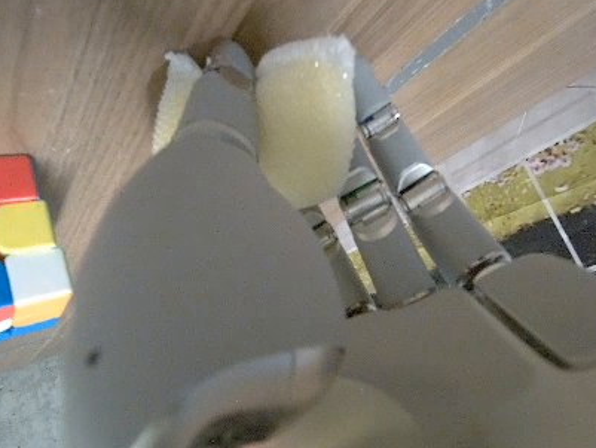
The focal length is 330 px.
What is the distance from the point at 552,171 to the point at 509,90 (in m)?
0.128

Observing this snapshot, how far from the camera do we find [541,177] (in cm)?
36.3

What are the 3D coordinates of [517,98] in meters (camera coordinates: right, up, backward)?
(0.208, 0.108, -0.318)

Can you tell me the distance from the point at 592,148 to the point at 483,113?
0.122 metres

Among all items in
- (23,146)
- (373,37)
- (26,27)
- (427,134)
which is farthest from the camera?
(427,134)

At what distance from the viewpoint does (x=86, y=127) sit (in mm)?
131

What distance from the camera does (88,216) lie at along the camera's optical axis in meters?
0.196

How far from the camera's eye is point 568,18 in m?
0.213

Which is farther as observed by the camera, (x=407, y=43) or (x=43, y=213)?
(x=407, y=43)

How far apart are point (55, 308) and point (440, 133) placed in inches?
12.50

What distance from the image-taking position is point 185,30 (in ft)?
0.362

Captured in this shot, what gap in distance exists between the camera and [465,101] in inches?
10.69

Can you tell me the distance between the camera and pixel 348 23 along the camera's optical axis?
0.137 m

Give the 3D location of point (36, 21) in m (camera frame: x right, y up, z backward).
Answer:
(-0.070, 0.050, -0.090)

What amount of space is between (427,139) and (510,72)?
0.081m

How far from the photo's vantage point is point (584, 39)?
0.252 metres

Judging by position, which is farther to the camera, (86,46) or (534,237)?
(534,237)
